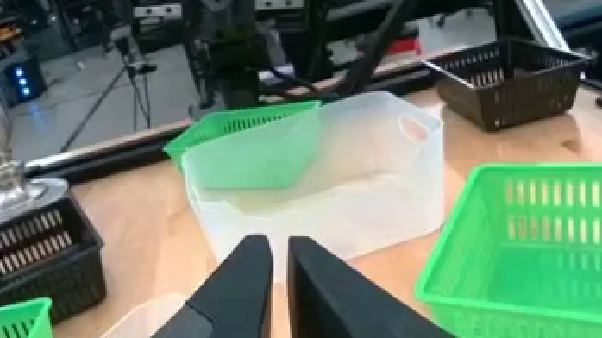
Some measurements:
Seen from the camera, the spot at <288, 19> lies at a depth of 0.592 m.
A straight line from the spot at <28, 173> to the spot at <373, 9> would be 0.723 m long.
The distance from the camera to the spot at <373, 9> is 1.137 m.
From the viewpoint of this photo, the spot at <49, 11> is 5.105 m away.
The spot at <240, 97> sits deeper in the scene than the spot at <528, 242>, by 0.339 m.
